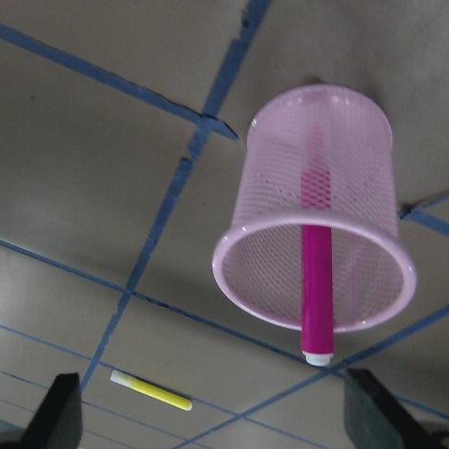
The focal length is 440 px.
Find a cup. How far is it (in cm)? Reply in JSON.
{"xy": [280, 149], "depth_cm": 20.9}
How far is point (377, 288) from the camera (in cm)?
21.6
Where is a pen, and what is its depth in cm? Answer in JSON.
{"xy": [314, 280], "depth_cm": 20.8}
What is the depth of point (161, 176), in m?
0.313
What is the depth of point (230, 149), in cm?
27.9
